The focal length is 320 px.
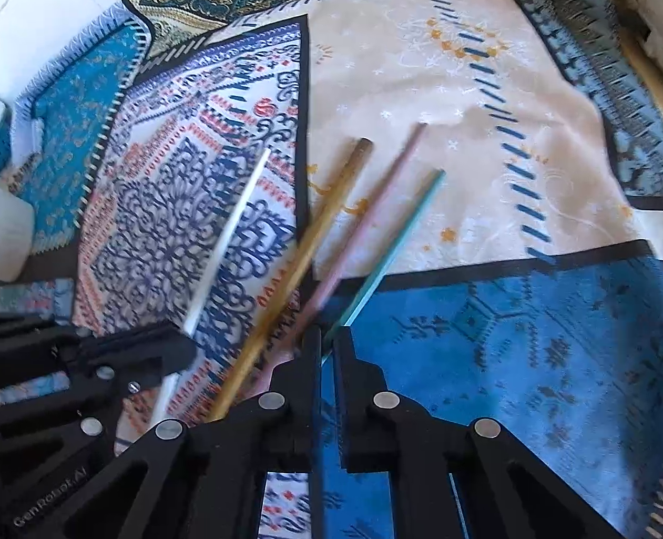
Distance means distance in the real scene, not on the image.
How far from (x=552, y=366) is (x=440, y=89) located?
0.145m

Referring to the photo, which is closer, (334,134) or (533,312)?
(533,312)

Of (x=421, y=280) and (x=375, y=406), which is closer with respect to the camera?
(x=375, y=406)

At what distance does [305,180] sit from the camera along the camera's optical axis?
148 millimetres

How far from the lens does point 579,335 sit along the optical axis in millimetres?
108

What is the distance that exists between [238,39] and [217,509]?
26.8cm

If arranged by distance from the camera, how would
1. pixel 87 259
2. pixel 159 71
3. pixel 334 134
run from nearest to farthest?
pixel 334 134 < pixel 87 259 < pixel 159 71

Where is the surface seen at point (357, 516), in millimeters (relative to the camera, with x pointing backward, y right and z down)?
(-112, 12, 108)

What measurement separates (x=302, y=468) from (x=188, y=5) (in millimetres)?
356

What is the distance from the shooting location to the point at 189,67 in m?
0.197

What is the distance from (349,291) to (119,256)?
144 millimetres

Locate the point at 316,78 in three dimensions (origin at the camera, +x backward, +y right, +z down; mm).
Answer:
(-166, -8, -111)

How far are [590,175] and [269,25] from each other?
0.231 metres

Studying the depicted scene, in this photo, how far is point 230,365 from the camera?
138mm

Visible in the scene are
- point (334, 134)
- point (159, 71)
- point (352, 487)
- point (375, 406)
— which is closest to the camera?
point (375, 406)

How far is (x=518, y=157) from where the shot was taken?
0.130 metres

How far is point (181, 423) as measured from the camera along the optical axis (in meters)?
0.067

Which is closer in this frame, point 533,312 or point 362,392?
point 362,392

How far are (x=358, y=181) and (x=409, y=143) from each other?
32 millimetres

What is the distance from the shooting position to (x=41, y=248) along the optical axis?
199 mm

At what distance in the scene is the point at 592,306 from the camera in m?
0.109

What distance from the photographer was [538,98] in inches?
5.17

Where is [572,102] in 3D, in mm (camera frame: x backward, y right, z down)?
(-123, 133, -89)
